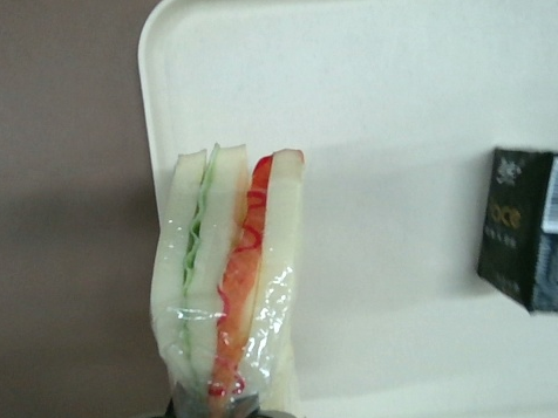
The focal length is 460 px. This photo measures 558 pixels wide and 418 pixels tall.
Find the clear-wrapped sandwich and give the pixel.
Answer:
(229,265)

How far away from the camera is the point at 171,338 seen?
12.0cm

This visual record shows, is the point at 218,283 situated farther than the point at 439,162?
No

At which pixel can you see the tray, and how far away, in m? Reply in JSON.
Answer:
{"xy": [394, 76], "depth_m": 0.242}

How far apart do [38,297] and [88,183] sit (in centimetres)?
7.3

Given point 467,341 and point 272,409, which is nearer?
point 272,409

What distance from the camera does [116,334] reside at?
261mm

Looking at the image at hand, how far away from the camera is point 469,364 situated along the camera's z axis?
26.9cm

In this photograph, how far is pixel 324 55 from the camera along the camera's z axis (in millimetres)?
239

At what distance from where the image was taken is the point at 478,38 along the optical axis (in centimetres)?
24.0

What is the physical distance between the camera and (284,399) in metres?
0.127

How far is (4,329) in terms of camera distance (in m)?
0.259

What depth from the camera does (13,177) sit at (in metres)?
0.246

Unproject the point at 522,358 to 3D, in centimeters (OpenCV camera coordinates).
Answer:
(14.6, 9.0, 27.0)

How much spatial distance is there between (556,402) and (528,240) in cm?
13.6

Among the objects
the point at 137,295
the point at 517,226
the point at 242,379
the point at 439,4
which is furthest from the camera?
the point at 137,295

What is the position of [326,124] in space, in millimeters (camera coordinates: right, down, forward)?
(26, -45, 245)

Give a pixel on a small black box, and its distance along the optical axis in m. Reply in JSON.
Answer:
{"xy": [539, 230], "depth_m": 0.198}

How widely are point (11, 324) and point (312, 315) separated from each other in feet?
0.567
